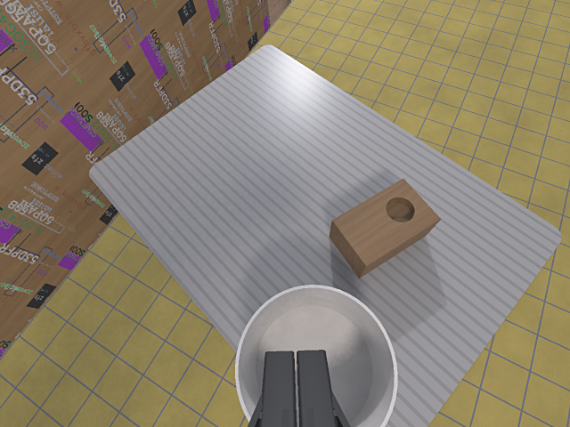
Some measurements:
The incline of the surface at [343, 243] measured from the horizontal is 89 deg.
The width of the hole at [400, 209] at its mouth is 2.6 centimetres.
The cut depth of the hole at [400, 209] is 1.1 centimetres.
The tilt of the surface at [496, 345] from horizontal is 0 deg.
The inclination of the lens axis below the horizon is 64 deg.
